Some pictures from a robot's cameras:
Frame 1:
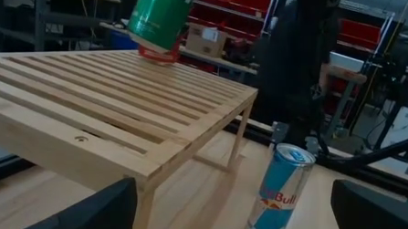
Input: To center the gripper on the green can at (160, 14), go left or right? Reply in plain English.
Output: I'm going with left.
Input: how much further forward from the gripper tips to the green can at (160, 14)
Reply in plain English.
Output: 31.9 cm from the fingertips.
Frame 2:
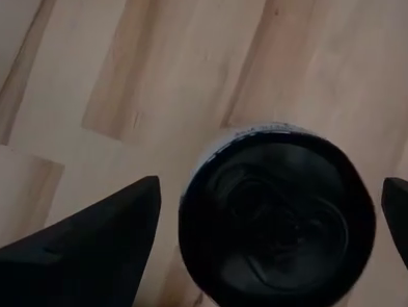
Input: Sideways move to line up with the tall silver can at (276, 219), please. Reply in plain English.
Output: Something like 0.2 cm to the left.
